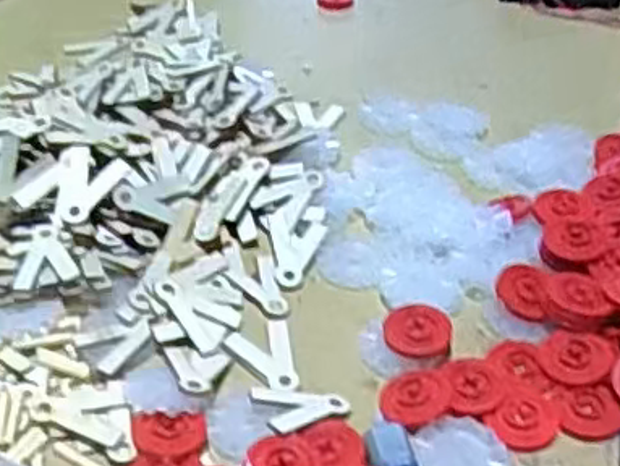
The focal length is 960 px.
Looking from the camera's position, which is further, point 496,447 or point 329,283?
point 329,283

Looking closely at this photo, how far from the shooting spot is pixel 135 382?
1.413 ft

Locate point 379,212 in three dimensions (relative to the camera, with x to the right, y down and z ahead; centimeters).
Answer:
(3.8, -1.1, 53.3)

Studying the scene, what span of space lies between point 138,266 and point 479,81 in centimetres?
28.7

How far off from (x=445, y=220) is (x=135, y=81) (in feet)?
0.683

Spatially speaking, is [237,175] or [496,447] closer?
[496,447]

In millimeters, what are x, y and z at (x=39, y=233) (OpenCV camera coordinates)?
(-139, 0, 489)

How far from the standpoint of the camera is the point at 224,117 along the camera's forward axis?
0.560 meters

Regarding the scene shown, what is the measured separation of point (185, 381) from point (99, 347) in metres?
0.054

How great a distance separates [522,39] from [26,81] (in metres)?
0.348

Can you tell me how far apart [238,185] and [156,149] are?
1.99 inches

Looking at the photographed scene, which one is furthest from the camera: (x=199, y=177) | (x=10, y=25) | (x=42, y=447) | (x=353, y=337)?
(x=10, y=25)

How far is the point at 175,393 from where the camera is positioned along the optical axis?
1.380 ft

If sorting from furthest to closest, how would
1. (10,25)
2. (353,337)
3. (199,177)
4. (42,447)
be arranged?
(10,25) → (199,177) → (353,337) → (42,447)

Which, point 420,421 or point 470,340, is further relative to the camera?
point 470,340

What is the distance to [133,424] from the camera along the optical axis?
41.6cm

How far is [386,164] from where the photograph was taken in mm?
568

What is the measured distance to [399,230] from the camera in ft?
1.707

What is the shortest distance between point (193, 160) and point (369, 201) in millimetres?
101

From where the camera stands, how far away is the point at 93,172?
1.655 feet

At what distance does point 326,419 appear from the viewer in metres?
0.422

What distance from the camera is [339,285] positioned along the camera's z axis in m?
0.496

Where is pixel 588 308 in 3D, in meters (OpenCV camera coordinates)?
(0.132, 0.036, 0.464)
